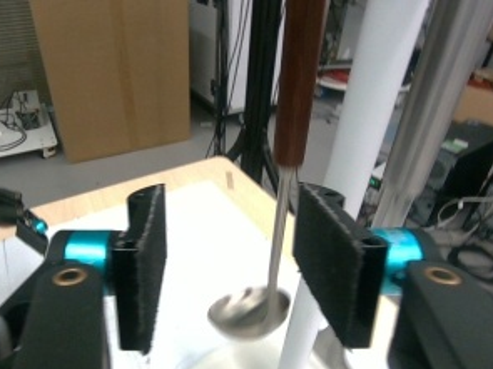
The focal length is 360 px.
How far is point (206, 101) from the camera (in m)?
2.437
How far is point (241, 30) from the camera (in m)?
1.560
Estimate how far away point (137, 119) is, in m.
2.031
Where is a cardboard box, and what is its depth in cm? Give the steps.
Position in the image: (114, 44)
Endpoints: (49, 81), (187, 78)
Span in the image = sqrt((187 - 49)^2 + (81 - 78)^2) = 138 px
Real span: about 72.1 cm
Depth = focal length * real span / span in the image = 360 * 72.1 / 138 = 188.1 cm
